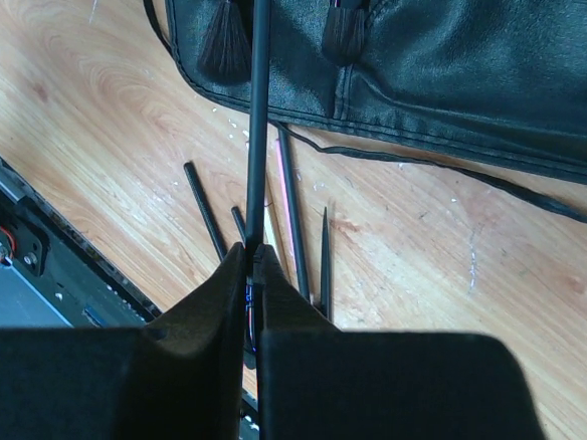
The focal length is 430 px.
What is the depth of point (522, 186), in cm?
18.5
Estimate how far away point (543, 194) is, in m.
0.183
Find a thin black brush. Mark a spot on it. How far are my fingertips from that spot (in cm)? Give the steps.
Where the fingertips would meet: pixel (255, 253), depth ≈ 14.9 cm
Thin black brush: pixel (343, 42), depth ≈ 18.8 cm
Forward = object depth - fingertip depth = 18.8 - 14.9 = 3.9 cm
Right of the fingertips ≈ 3.7 cm
Down from the fingertips ≈ -8.6 cm
Distance = √(forward² + right² + down²) = √(3.9² + 3.7² + (-8.6)²) = 10.1 cm
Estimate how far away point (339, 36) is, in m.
0.187
